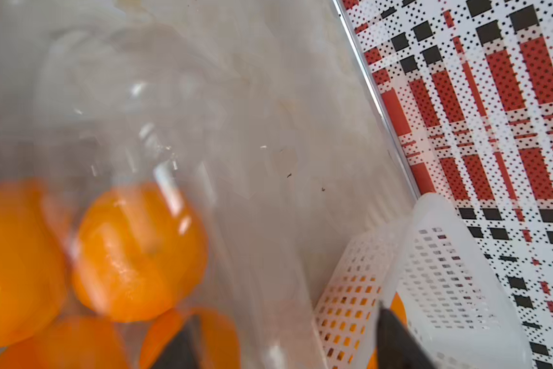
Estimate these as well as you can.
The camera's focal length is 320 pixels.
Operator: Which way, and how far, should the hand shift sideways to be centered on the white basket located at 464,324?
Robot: 8.3 inches to the right
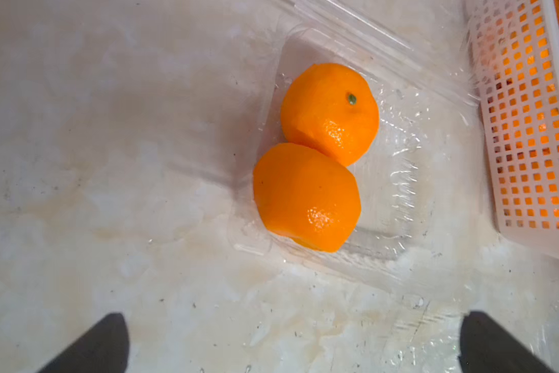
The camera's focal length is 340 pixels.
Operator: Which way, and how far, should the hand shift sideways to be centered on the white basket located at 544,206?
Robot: 9.0 inches to the right
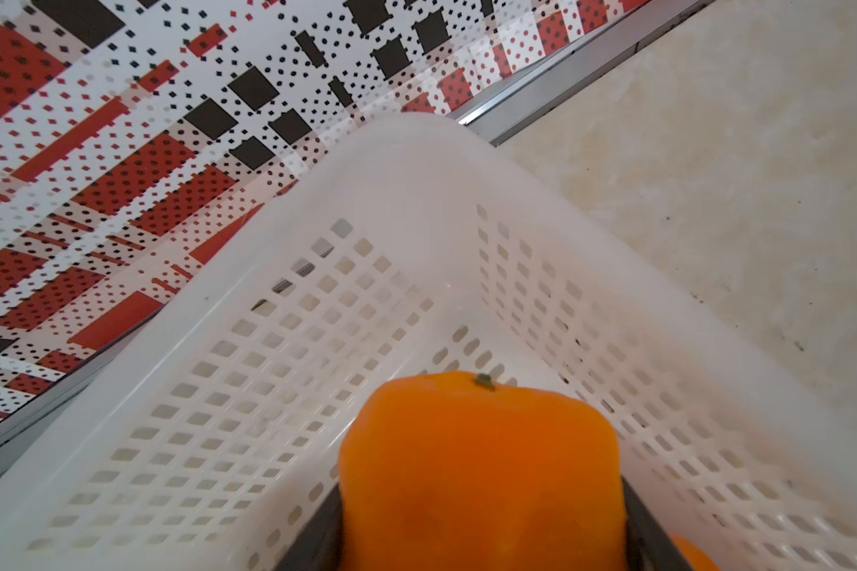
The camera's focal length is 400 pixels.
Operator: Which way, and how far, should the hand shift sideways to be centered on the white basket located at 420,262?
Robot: 0.9 inches to the left
